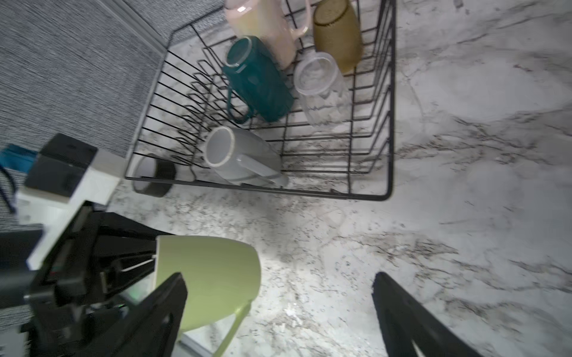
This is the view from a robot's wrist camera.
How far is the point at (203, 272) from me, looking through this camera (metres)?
0.182 metres
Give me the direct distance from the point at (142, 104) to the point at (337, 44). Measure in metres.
0.753 metres
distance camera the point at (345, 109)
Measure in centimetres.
29.6 centimetres
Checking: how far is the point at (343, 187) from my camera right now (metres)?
0.299 metres
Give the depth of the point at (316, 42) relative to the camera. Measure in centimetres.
29.3 centimetres
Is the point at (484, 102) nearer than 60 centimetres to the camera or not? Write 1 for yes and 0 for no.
1
